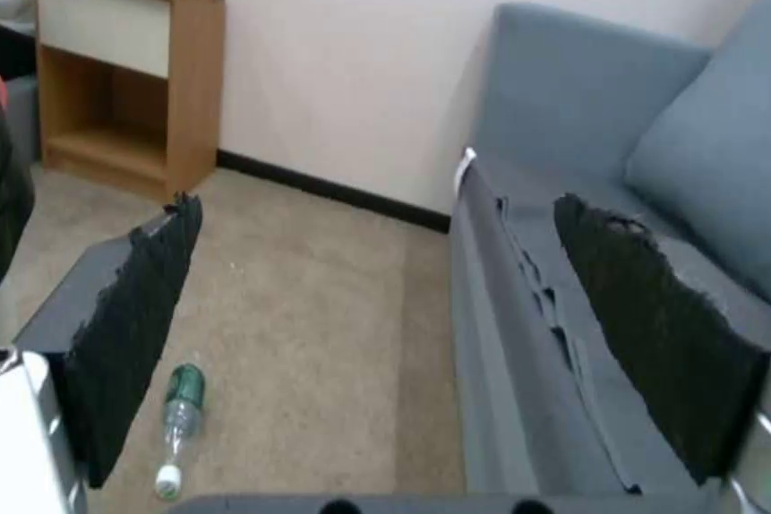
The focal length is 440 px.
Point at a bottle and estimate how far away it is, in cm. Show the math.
Position in the image: (179, 416)
Endpoints: (164, 429), (197, 433)
Apparent span = √((197 − 164)² + (433 − 429)²) = 33 px
Physical span ≈ 4.8 cm
Depth = focal length × physical span / apparent span = 440 × 4.8 / 33 = 64.0 cm
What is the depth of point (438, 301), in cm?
113.4
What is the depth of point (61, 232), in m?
1.043
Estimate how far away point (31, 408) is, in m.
0.064
